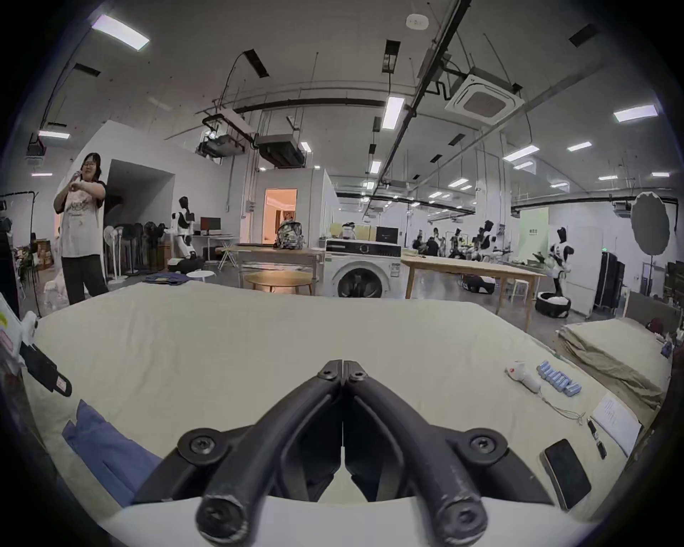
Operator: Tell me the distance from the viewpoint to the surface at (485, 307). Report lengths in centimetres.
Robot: ~279.8 cm
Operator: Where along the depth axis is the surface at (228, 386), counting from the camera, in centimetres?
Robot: ~33.6 cm
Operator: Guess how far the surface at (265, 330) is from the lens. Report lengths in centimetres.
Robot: ~59.9 cm
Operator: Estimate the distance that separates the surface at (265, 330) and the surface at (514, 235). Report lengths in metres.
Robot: ~7.416 m
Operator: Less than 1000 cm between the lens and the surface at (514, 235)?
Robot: Yes
